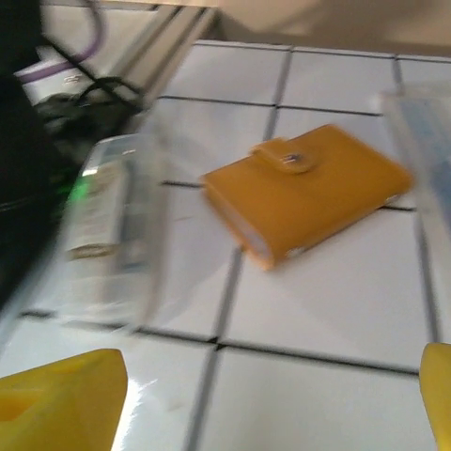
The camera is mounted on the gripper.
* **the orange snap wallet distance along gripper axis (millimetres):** 131
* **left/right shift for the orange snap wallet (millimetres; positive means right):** 22
